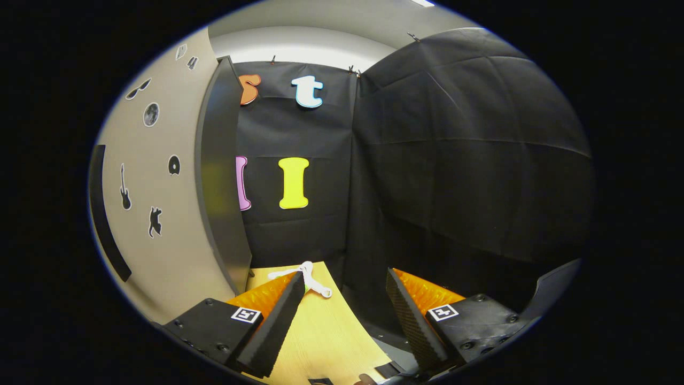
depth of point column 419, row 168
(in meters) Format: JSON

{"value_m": 0.569}

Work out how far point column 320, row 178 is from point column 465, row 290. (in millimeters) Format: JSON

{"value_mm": 861}

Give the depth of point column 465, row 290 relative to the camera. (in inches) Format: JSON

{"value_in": 15.7}

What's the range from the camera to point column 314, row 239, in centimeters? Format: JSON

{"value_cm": 92.0}

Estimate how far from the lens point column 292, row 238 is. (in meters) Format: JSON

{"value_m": 0.856}

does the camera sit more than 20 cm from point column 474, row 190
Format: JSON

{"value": true}

